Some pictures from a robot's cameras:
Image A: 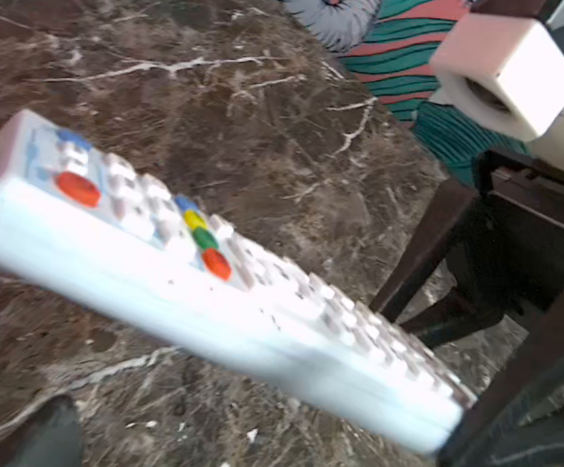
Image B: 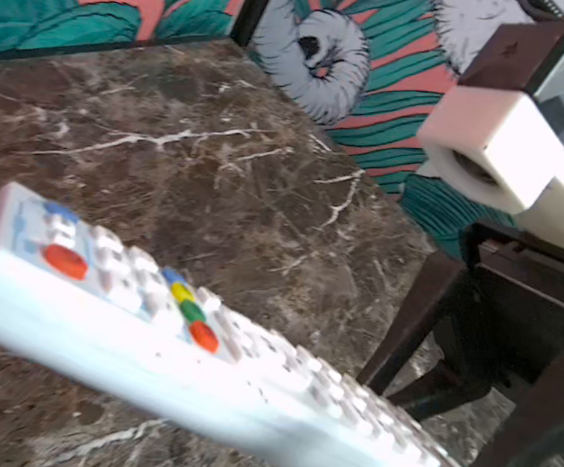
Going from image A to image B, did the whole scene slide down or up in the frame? down
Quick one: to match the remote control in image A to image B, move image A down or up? down
